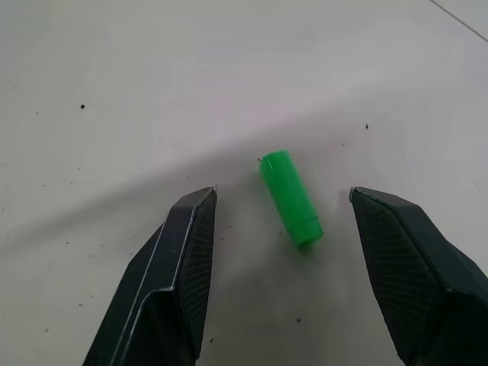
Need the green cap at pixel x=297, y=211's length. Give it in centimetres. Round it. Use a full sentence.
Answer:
A ruler laid along the green cap at pixel x=297, y=211 would read about 4 centimetres.
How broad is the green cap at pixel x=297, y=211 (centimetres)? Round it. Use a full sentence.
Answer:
The breadth of the green cap at pixel x=297, y=211 is about 1 centimetre.
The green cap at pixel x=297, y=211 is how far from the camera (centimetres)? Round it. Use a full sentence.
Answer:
Measured from the camera, the green cap at pixel x=297, y=211 is 10 centimetres away.
